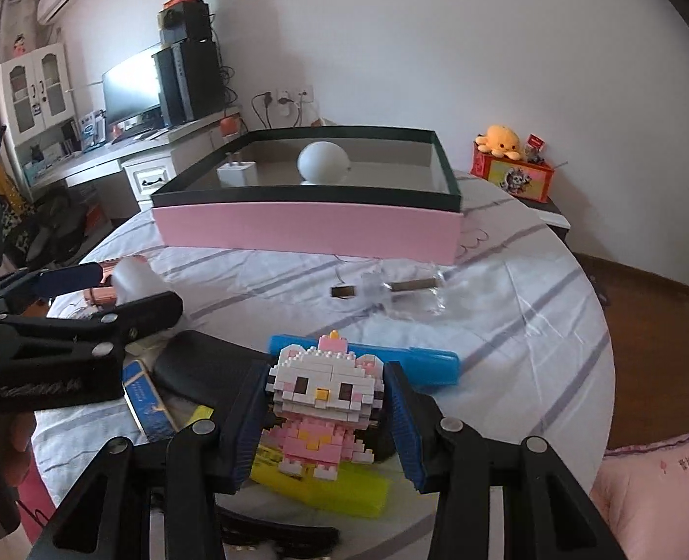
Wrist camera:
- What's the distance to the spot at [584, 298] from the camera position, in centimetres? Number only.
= 19.2
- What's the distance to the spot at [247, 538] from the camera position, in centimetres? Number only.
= 8.4
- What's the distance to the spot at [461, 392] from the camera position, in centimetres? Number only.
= 14.3
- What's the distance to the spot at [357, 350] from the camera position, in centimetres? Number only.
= 15.1
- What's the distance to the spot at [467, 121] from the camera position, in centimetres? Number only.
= 110.3
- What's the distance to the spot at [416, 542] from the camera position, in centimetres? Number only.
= 8.6
